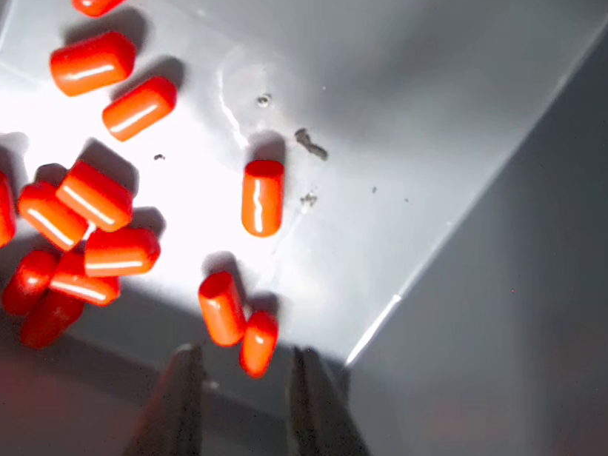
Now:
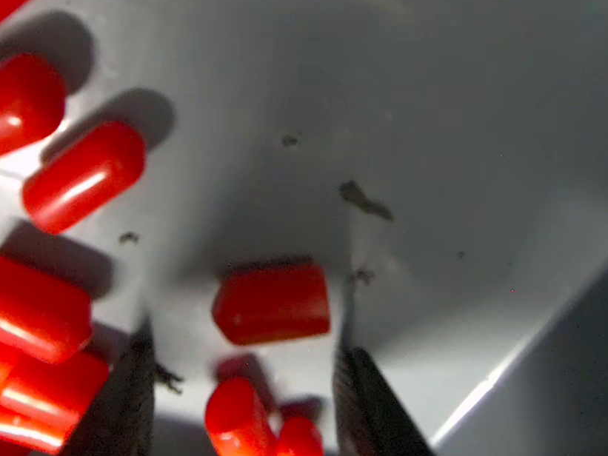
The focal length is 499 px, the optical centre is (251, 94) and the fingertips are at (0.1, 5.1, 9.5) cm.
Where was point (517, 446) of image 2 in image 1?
[417, 359]
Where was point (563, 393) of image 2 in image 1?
[447, 316]
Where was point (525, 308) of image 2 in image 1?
[419, 235]
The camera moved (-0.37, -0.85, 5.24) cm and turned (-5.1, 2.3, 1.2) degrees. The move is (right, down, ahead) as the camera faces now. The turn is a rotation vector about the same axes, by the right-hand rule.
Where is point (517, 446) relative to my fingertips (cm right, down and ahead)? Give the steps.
Same point in image 1: (417, 359)
Lens distortion: small
Corrected for the turn = (417, 359) rotated by (5.1, -2.3, -1.2) degrees = (394, 299)
Shift in y = 299 − 446 = -147 px
Pixels from centre = 299 − 94 = 205 px
Depth = (focal length × move down − pixels from centre × move ahead) / shift = (499 × (-0.85) − 205 × 5.24) / (-147) = (-424.15 − 1074.2) / (-147) = -1498.35 / (-147) = 10.2 cm
Right of the camera ≈ 5.5 cm
Down from the camera ≈ 6.8 cm
From the fingertips = (right, down, depth) − fingertips = (5.5, 6.8, 10.2) − (0.1, 5.1, 9.5) = (5.4, 1.7, 0.7) cm
Between the fingers? no
